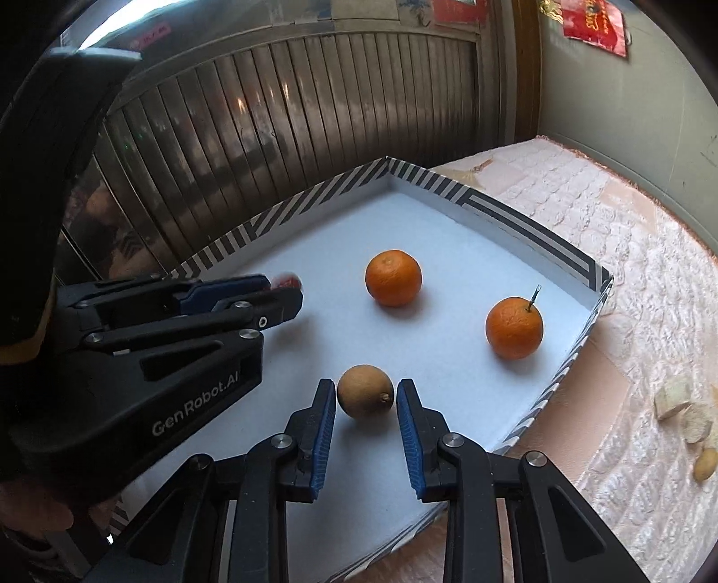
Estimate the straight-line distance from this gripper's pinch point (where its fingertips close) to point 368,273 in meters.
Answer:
0.072

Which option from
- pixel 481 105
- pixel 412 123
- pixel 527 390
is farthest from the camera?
pixel 481 105

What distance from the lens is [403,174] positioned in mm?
235

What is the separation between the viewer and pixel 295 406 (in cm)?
14.1

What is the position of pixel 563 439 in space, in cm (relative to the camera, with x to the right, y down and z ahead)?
(10.6, 6.3, 10.5)

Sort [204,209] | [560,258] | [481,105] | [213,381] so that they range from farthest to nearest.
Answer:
[481,105] → [204,209] → [560,258] → [213,381]

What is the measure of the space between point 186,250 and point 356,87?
31.1cm

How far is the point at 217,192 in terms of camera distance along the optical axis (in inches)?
10.62

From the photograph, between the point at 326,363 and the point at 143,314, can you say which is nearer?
the point at 143,314

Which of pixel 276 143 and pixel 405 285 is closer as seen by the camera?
pixel 405 285

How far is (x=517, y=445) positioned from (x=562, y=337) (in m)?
0.074

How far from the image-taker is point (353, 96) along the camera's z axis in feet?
0.932

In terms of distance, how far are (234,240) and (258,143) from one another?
15.9 cm

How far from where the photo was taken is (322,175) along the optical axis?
34.4 cm

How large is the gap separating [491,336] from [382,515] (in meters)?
0.103

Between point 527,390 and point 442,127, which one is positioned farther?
point 442,127

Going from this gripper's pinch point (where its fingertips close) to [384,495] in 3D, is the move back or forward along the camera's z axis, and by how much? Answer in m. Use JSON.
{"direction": "back", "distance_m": 0.022}

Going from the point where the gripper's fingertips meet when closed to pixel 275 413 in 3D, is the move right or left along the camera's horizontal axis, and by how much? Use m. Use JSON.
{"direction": "left", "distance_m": 0.048}

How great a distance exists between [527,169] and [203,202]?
1.363ft

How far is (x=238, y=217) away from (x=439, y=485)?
0.347 metres

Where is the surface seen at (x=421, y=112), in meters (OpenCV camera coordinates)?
(0.101, -0.343, 0.359)

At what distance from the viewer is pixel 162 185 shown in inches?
8.66

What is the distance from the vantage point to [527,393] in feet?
0.406

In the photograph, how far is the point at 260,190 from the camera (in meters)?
0.304

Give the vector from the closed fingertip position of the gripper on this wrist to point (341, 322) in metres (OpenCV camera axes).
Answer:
(-0.013, -0.034, 0.041)

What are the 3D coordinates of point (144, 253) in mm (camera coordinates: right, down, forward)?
(-257, -77, 247)

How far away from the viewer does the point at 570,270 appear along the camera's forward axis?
148 mm
